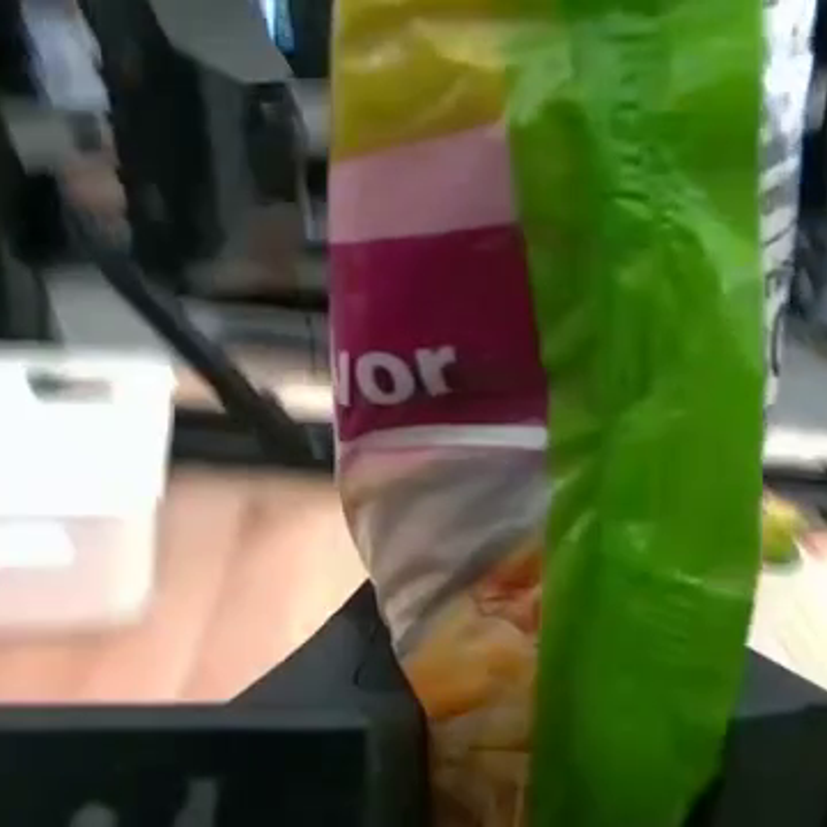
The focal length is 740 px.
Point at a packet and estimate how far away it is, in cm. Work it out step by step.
Pixel: (547, 263)
Edge pixels: (338, 413), (761, 413)
Size in pixels = 761 − 338 = 423 px
Physical size ≈ 3.7 cm
Distance from the camera = focal length × physical size / size in pixels = 740 × 3.7 / 423 = 6.5 cm
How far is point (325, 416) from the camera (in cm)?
59.5
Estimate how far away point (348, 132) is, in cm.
6.5
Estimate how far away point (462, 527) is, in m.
0.067
